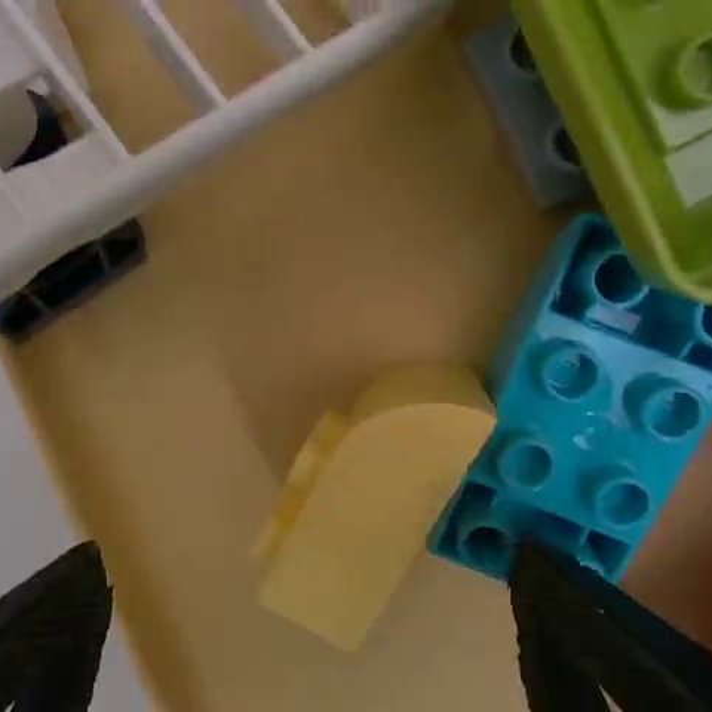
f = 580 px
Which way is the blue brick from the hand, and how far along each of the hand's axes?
5 centimetres right, then 2 centimetres up, then 1 centimetre forward

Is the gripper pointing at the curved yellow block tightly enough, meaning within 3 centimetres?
yes

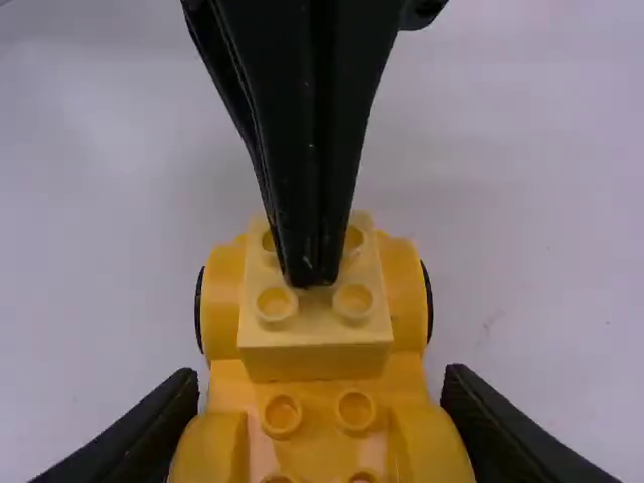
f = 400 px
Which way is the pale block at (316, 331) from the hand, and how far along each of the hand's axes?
0 centimetres left, then 2 centimetres up, then 1 centimetre back

